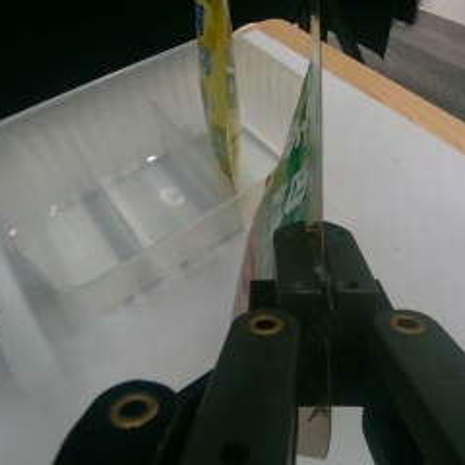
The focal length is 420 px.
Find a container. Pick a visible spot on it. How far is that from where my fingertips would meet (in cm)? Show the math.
Where the fingertips would meet: at (305, 256), depth ≈ 11.2 cm
Container: at (111, 198), depth ≈ 38.3 cm
Ahead = object depth − fingertip depth = 38.3 − 11.2 = 27.1 cm
Right of the fingertips ≈ -15.5 cm
Down from the fingertips ≈ -3.7 cm
Straight-line distance = √(ahead² + right² + down²) = √(27.1² + (-15.5)² + (-3.7)²) = 31.4 cm
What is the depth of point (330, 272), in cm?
8.7
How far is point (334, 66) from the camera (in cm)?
52.5
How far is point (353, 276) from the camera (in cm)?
8.5
